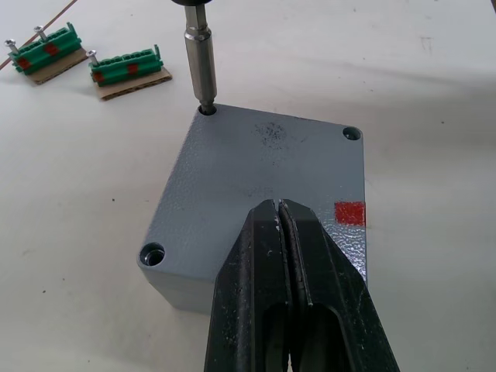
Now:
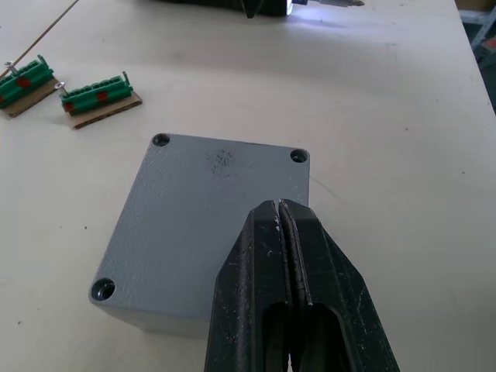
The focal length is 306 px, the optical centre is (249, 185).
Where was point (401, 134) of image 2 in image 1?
[436, 127]
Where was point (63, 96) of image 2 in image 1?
[93, 65]
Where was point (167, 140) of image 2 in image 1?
[214, 110]
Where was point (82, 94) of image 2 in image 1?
[113, 64]
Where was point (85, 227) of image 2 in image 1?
[113, 199]
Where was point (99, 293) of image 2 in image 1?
[146, 258]
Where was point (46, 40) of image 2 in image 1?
[77, 11]
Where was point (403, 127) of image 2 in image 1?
[438, 120]
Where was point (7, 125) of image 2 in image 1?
[33, 91]
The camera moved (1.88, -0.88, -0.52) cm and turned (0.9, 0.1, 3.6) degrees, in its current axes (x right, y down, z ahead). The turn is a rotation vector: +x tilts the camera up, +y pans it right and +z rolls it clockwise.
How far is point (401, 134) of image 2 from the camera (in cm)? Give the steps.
In image 1: (436, 127)
Lens distortion: small
With the camera's turn undone = (436, 127) rotated by (-0.9, -0.1, -3.6) degrees = (431, 120)
Shift in x = 431 - 401 = 30 px
Pixels from centre = 431 - 249 = 182 px
Depth = (focal length × move right - pixels from centre × move ahead) / shift = (306 × 1.88 - 182 × (-0.52)) / 30 = (575.28 - (-94.64)) / 30 = 669.92 / 30 = 22.3 cm
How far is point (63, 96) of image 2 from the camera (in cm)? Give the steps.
In image 1: (93, 65)
Lens distortion: small
With the camera's turn undone = (93, 65) rotated by (-0.9, -0.1, -3.6) degrees = (86, 80)
Shift in x = 86 - 63 = 23 px
Pixels from centre = 86 - 249 = -163 px
Depth = (focal length × move right - pixels from centre × move ahead) / shift = (306 × 1.88 - (-163) × (-0.52)) / 23 = (575.28 - 84.76) / 23 = 490.52 / 23 = 21.3 cm
